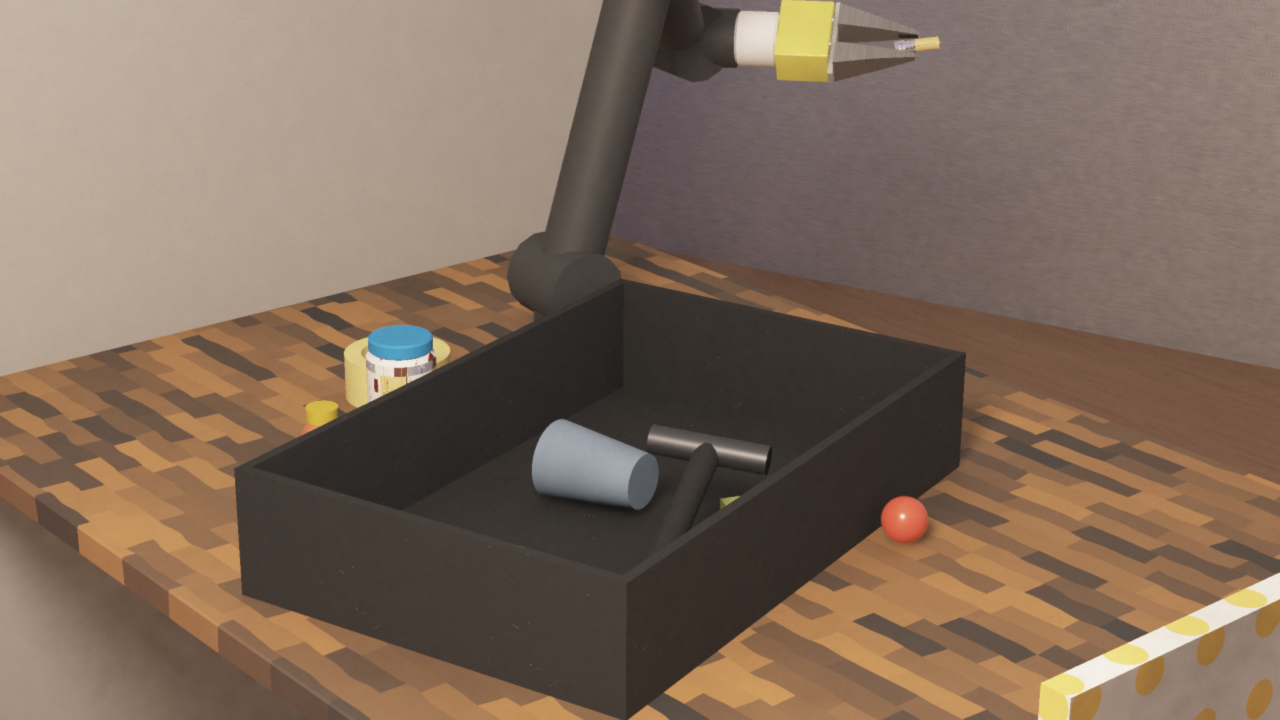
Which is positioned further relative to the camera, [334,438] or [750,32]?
[750,32]

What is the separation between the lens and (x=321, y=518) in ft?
6.387

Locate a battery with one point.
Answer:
[918,44]

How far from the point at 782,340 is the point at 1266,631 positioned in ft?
3.566

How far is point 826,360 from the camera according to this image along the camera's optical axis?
2.334 metres

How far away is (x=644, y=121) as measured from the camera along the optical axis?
16.145ft

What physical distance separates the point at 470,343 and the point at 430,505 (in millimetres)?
445

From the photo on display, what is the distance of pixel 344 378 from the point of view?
2.514 m

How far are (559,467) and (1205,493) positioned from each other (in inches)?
24.55

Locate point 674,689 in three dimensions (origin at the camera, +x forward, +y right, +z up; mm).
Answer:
(1875, 28, -265)

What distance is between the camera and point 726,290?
2.789 m

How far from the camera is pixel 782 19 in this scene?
104.56 inches

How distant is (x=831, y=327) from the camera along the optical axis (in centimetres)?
232.0

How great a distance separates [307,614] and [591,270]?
59.7 cm

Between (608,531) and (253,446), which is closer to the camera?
(608,531)

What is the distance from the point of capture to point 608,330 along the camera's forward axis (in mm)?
2438

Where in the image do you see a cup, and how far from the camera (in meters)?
(592, 468), 2.153 meters

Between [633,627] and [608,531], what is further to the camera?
[608,531]

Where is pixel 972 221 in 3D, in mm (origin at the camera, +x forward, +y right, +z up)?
(4590, 655, 273)
